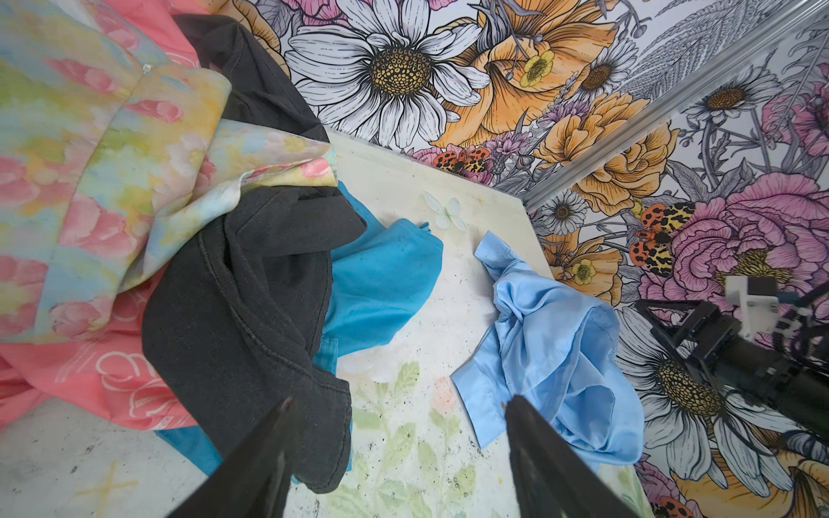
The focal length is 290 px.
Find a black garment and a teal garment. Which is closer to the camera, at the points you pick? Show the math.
Black garment: at (237, 306), depth ≈ 17.1 cm
Teal garment: at (387, 266), depth ≈ 40.3 cm
Compare the depths: 17.1 < 40.3
Answer: black garment
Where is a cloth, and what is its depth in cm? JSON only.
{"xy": [545, 353], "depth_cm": 46.1}
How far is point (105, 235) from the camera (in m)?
0.167
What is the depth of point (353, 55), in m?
0.448
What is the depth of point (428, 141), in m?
0.625
